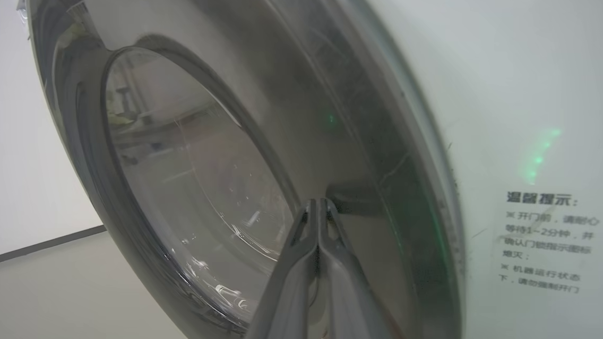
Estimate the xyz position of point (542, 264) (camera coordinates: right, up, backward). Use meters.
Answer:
(0.083, -0.033, -0.085)

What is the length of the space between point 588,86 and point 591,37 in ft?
0.041

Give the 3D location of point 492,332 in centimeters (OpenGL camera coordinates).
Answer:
(7.9, -6.7, -10.3)

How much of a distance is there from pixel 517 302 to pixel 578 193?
0.048 meters

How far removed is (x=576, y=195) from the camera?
0.074 metres

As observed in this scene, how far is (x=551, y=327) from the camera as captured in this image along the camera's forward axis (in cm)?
9.1

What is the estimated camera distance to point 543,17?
0.211 feet

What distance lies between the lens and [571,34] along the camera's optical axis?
0.063 meters

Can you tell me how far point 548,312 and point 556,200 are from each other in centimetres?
4.6

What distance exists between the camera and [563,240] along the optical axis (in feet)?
0.262

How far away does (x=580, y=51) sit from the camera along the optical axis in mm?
63

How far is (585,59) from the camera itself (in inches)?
2.48

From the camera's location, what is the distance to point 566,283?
84 mm

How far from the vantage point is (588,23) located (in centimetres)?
6.0

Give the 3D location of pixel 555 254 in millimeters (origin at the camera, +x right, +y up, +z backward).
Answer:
(86, -29, -82)
